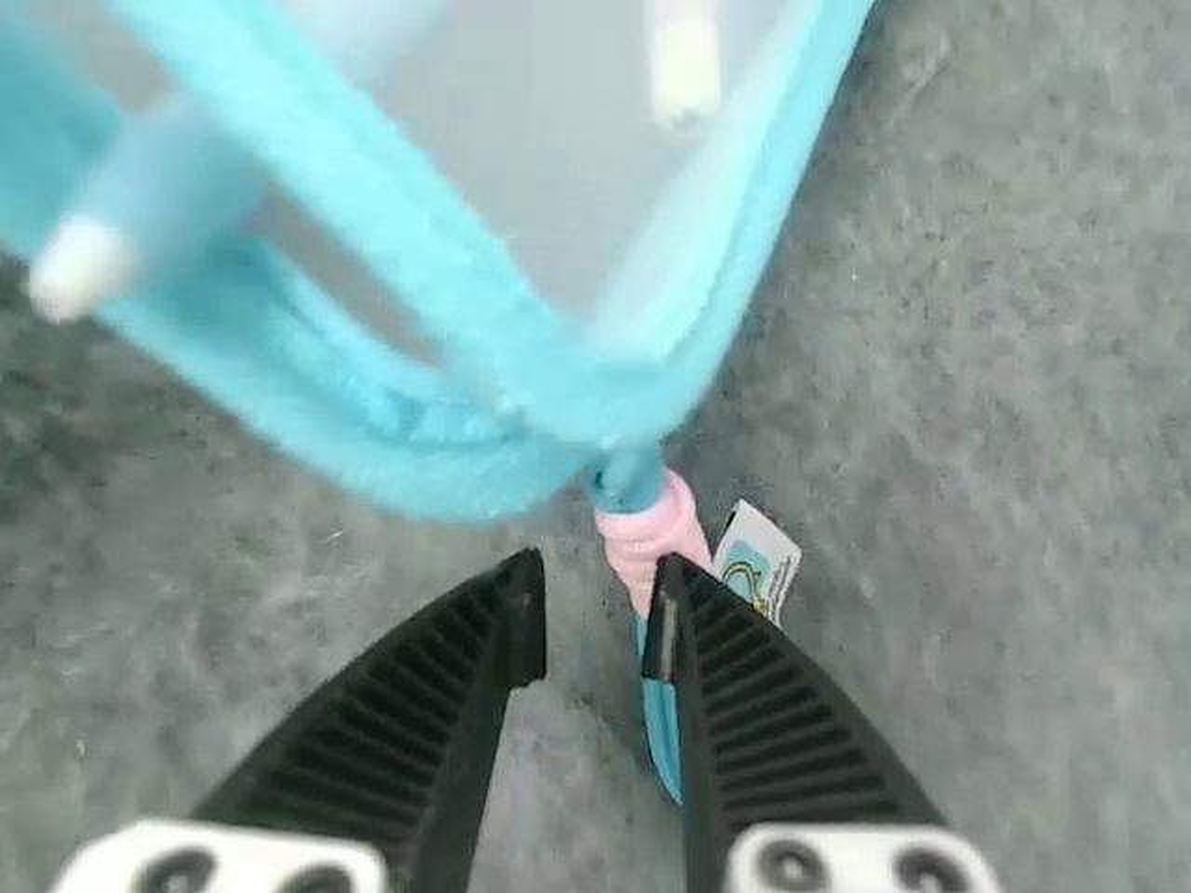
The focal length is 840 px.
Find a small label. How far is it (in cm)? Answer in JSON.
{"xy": [758, 559], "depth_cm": 18.6}
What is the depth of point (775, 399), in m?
0.189
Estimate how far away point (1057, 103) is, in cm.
21.0
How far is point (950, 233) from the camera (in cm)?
20.1
